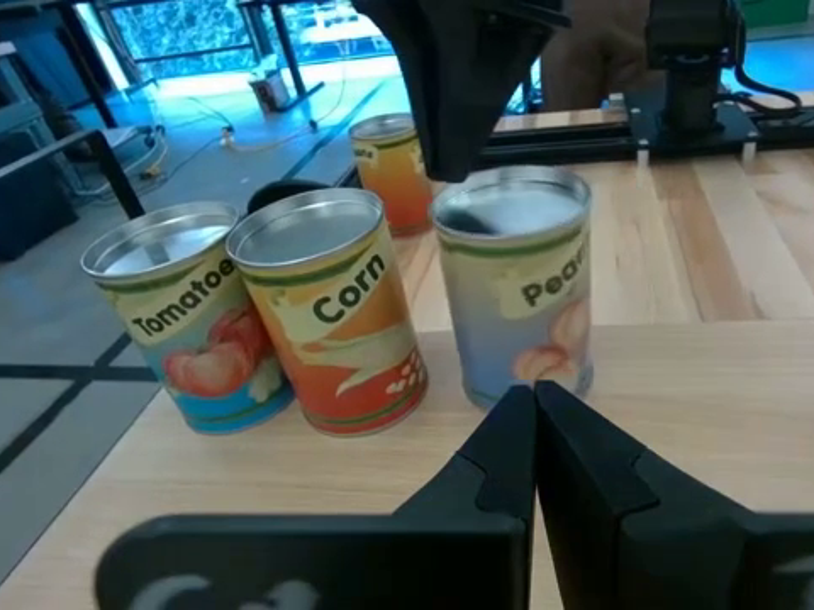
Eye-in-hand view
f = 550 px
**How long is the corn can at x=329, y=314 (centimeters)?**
about 11.7 cm

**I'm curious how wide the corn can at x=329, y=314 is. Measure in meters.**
about 0.061 m

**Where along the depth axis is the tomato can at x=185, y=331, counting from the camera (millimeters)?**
about 239 mm

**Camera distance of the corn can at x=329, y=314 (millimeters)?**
about 224 mm

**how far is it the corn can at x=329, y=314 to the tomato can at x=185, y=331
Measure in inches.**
about 2.7 in

